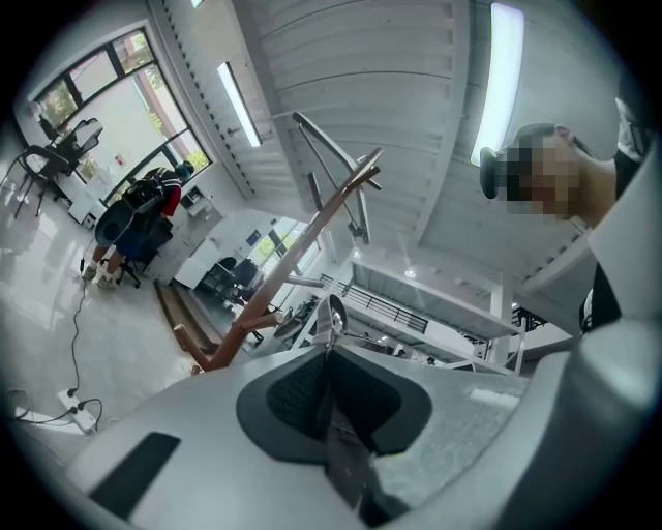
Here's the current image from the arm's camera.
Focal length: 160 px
The rack at (277,276) and the surface at (212,176) differ in depth, and the closer of them is the rack at (277,276).
The distance from the camera to the surface at (189,257) exceeds that to the surface at (464,247) by 0.75 metres.
Straight-line distance, the surface at (419,302) to the rack at (277,276): 1.73 metres.
Seen from the camera, of the surface at (419,302) and the surface at (302,182) the further one is the surface at (302,182).
The surface at (186,234) has a depth from the camera of 2.37 metres.
The camera is separated from the surface at (259,181) by 3.12 metres.
The actual distance between the surface at (464,247) and the surface at (259,181) is close to 4.11 metres.
Taking depth into account, the surface at (212,176) and the surface at (186,234) are 1.35 metres apart.
